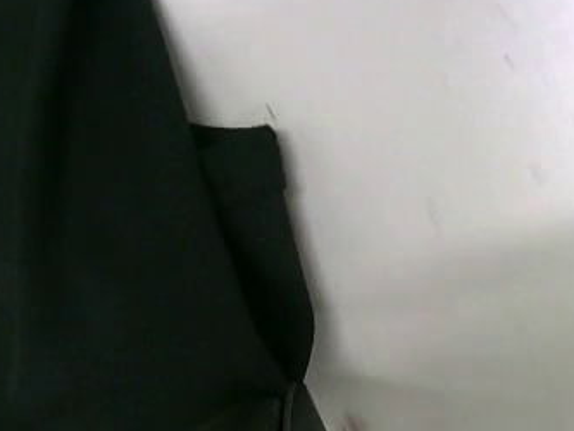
right shift needed to reach the black cloth at (28,276)? (yes/no)
no
What's the approach distance from the fingertips to the black cloth at (28,276), in metres? A rough figure will do. Reply in plain English.
Still 0.06 meters.
